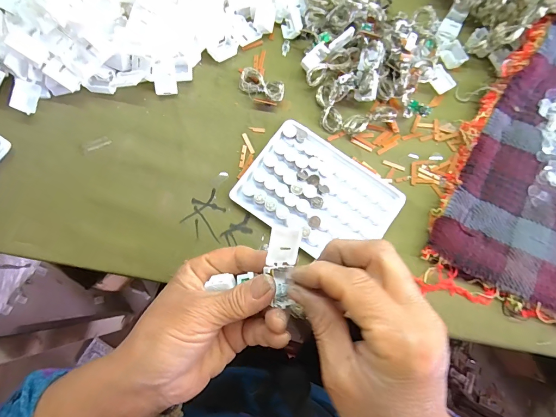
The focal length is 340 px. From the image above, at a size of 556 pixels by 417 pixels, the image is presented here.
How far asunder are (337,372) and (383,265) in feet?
0.201

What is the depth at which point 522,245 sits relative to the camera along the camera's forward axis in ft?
0.957

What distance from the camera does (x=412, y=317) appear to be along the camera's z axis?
0.163 m

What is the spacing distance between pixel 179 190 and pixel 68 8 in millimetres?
164

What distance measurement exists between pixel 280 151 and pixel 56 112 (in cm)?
20.4

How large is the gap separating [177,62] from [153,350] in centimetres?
24.6

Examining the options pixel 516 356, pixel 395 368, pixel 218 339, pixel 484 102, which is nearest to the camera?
pixel 395 368

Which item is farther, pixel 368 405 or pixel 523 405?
pixel 523 405

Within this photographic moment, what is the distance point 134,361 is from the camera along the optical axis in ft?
0.681

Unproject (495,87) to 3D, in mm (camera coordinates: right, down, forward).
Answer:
(207, -115, 321)

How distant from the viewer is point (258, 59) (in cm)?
33.4

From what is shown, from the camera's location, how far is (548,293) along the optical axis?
11.20 inches

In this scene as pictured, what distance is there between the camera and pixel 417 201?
1.032 ft

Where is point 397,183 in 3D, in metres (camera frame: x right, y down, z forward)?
(0.111, -0.023, 0.315)

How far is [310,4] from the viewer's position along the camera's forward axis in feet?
1.083

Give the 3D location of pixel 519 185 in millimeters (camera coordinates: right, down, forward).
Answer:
(217, -21, 304)

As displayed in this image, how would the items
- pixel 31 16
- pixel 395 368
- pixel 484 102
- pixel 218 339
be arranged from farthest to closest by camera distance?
pixel 484 102 → pixel 31 16 → pixel 218 339 → pixel 395 368

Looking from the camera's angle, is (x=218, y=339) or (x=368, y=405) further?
(x=218, y=339)

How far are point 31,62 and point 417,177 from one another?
349 millimetres

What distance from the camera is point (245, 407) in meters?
0.330

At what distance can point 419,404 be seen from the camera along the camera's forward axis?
0.520 feet

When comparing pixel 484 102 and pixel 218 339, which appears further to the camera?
pixel 484 102

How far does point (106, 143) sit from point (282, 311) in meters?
0.217
